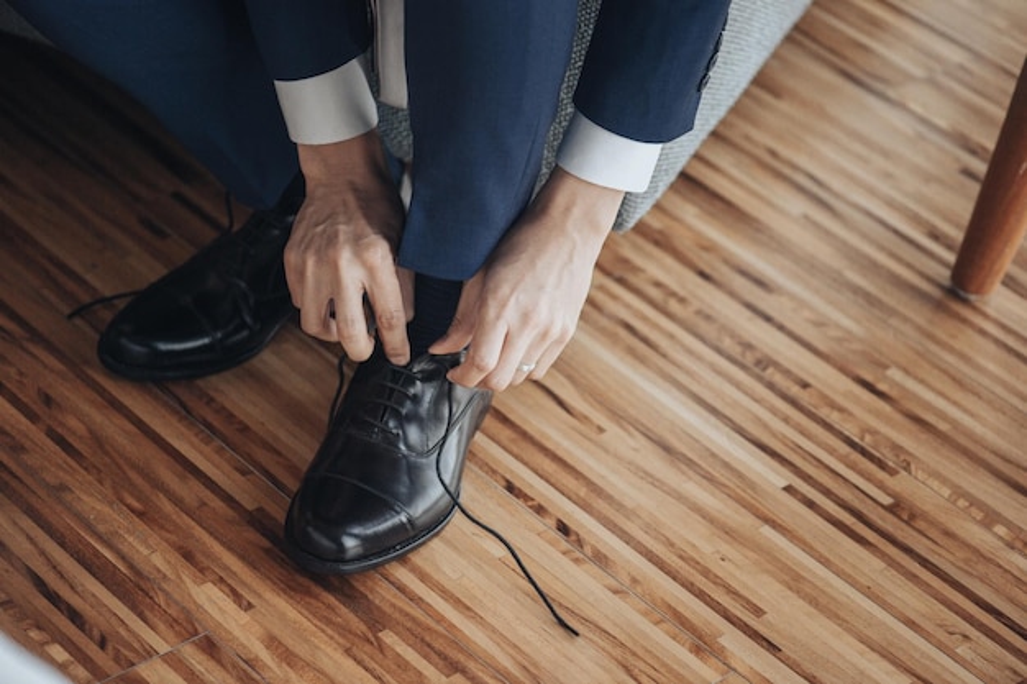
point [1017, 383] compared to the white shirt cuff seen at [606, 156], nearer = The white shirt cuff seen at [606, 156].
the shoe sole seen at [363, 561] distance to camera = 1.4 m.
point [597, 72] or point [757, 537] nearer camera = Point [597, 72].
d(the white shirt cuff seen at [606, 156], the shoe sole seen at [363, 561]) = 0.4 m.
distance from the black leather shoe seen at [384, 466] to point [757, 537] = 0.3 m.
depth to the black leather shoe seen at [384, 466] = 1.4 m.
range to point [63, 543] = 1.4 m.
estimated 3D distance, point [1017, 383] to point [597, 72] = 0.6 m.
